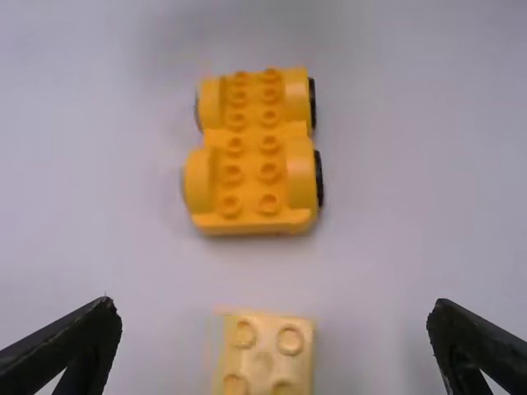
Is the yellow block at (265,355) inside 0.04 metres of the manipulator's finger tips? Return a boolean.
true
